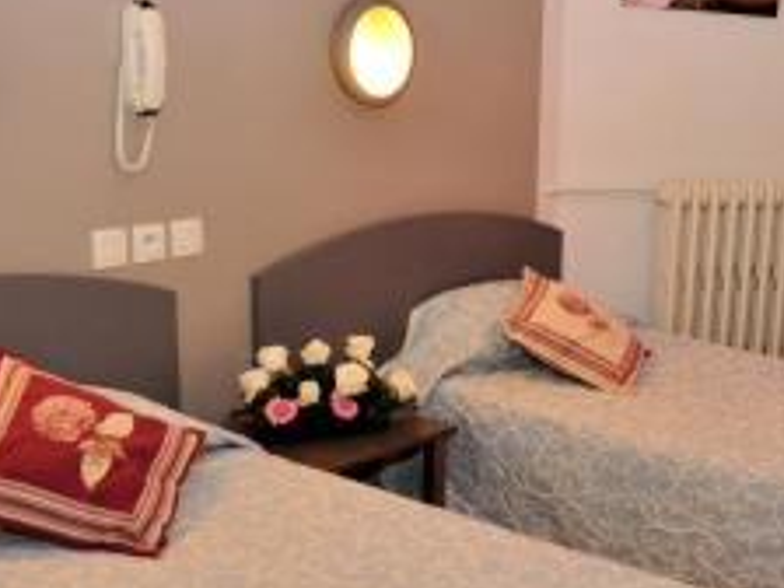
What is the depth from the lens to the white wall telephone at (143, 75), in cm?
281.1
